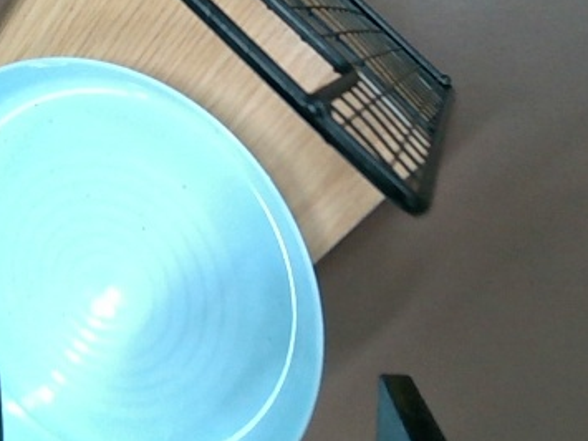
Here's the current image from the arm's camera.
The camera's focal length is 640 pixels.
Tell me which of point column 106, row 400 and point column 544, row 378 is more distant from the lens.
point column 544, row 378
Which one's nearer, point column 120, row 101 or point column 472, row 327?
point column 120, row 101
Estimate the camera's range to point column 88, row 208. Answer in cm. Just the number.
24.4
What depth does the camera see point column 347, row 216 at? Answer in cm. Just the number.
22.2
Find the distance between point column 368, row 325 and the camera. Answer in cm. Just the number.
41.2
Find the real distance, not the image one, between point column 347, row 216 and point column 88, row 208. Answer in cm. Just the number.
10.0
